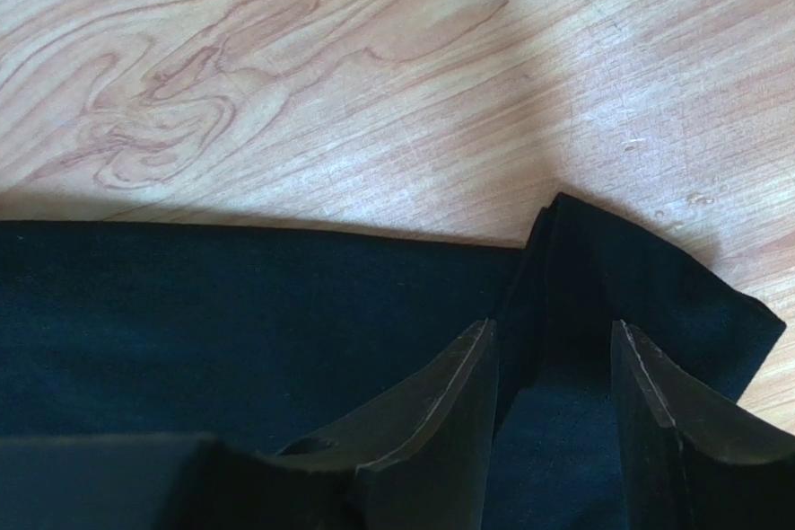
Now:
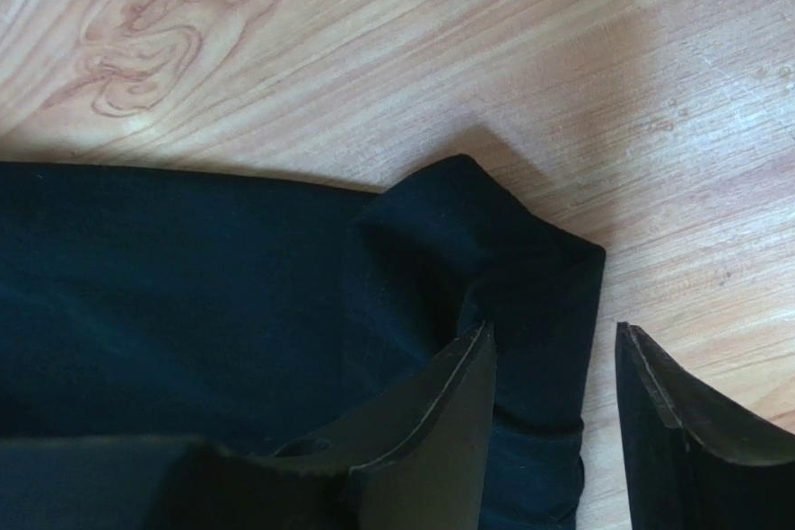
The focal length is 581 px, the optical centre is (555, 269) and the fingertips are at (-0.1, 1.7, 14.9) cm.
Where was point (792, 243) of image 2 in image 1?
out of view
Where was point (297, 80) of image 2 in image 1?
[341, 153]
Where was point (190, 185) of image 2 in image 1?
[207, 241]
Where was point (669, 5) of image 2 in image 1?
[719, 93]
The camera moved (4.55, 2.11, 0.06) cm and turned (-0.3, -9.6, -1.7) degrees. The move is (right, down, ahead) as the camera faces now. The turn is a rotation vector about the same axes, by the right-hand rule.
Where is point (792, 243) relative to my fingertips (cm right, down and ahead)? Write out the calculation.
Match in image 1: out of view, so can't triangulate
Depth by eye ~ 18.2 cm
Right of the camera = (x - centre x) * depth / focal length = (792 - 555) * 18.2 / 581 = 7.4 cm
Down from the camera = (y - centre y) * depth / focal length = (243 - 269) * 18.2 / 581 = -0.8 cm
Offset = (right, down, depth) - fingertips = (7.4, -0.8, 18.2) - (-0.1, 1.7, 14.9) = (7.5, -2.5, 3.3) cm
Is that point where the fingertips would close? no
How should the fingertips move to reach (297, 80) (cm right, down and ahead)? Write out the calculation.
Match in image 1: (341, 153)
Lens distortion: small
With the camera's turn undone = (341, 153) rotated by (0.3, 9.6, 1.7) degrees = (449, 150)
Shift in x = 449 - 297 = 152 px
Pixels from centre = 449 - 555 = -106 px
Depth = (focal length * move right - pixels from centre * move ahead) / shift = (581 * 4.55 - (-106) * 0.06) / 152 = (2643.55 - (-6.36)) / 152 = 2649.91 / 152 = 17.4 cm
Right of the camera = (x - centre x) * depth / focal length = (297 - 555) * 17.4 / 581 = -7.7 cm
Down from the camera = (y - centre y) * depth / focal length = (80 - 269) * 17.4 / 581 = -5.7 cm
Offset = (right, down, depth) - fingertips = (-7.7, -5.7, 17.4) - (-0.1, 1.7, 14.9) = (-7.6, -7.4, 2.5) cm
Is that point where the fingertips would close? no
